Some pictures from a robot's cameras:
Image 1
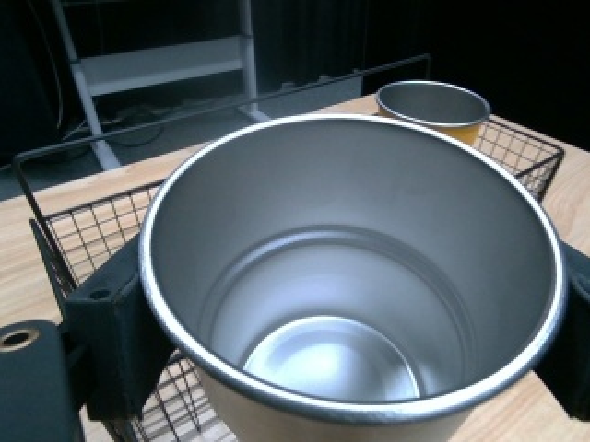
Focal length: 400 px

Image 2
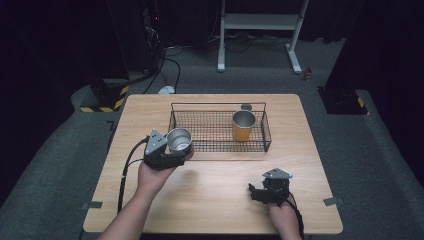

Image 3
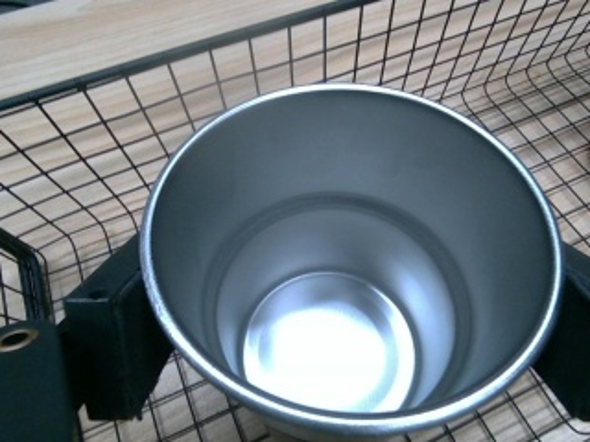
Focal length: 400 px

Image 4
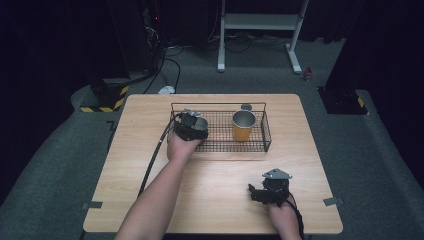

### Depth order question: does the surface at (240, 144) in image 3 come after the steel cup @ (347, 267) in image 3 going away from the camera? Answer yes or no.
No

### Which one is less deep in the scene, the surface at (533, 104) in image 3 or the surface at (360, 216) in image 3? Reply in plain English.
Depth-wise, of the surface at (533, 104) in image 3 and the surface at (360, 216) in image 3, the nearer is the surface at (360, 216) in image 3.

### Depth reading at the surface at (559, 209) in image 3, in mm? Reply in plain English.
The surface at (559, 209) in image 3 sits 174 mm from the camera.

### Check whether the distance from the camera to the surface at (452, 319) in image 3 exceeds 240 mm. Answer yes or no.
No

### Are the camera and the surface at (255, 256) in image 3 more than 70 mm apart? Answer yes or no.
Yes

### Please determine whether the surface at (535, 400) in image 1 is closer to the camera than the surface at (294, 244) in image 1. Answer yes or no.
No

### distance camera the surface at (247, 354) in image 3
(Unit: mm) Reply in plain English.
The distance between the lens and the surface at (247, 354) in image 3 is 127 mm.

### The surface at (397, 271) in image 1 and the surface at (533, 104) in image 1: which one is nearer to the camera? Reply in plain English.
For the surface at (397, 271) in image 1 versus the surface at (533, 104) in image 1, closer to the camera is the surface at (397, 271) in image 1.

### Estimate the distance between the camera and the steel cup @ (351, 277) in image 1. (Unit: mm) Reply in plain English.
As far as I can tell, the steel cup @ (351, 277) in image 1 is 131 mm from the camera.

